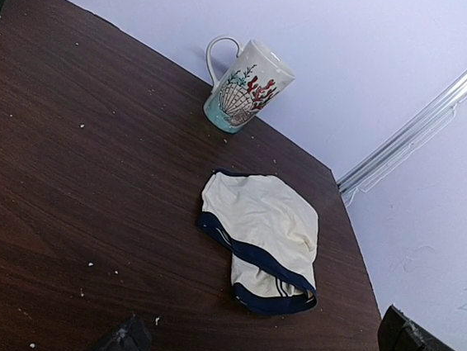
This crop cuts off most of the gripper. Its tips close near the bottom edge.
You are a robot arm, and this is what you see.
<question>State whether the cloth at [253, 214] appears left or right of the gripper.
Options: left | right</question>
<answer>left</answer>
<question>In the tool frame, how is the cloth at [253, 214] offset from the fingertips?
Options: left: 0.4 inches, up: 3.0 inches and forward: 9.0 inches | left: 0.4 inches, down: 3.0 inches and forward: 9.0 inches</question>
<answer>left: 0.4 inches, down: 3.0 inches and forward: 9.0 inches</answer>
